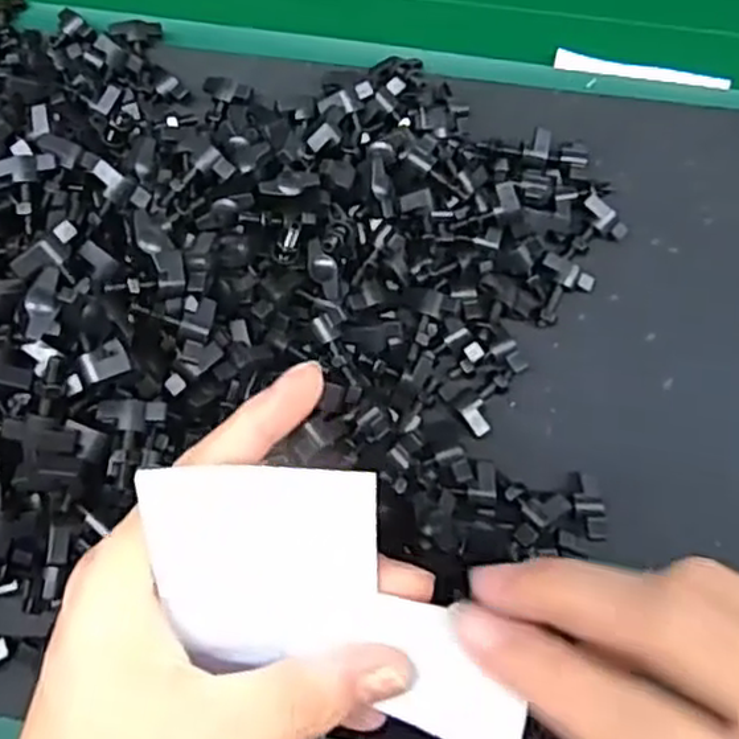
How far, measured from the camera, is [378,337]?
1.163 ft

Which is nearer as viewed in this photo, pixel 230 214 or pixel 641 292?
pixel 230 214

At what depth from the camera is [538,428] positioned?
374mm

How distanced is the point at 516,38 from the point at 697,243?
0.700 feet

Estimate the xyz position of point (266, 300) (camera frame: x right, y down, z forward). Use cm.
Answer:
(-4.4, -3.0, 33.7)

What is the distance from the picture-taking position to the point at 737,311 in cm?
39.0

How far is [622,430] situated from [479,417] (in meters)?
0.065

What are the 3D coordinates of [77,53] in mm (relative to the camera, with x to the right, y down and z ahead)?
(-143, -154, 363)

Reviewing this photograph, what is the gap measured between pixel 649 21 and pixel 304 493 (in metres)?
0.415

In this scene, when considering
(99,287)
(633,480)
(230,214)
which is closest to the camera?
(99,287)

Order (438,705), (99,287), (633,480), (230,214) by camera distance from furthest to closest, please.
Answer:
(633,480) → (230,214) → (99,287) → (438,705)

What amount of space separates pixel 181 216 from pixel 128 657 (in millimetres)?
165

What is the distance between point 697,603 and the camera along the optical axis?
211 mm

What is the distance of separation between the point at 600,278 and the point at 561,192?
0.140 feet

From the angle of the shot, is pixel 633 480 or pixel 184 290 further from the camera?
pixel 633 480

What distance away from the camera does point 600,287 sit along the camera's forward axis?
0.385 metres

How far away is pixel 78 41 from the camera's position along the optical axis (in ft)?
1.199

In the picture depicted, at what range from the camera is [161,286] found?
0.305 m

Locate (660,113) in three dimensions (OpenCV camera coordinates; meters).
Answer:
(0.141, -0.128, 0.402)

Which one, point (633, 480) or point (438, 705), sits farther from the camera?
point (633, 480)

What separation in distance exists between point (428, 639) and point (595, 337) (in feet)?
0.616

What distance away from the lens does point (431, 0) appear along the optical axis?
1.709 feet

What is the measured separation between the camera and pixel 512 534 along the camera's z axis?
351mm
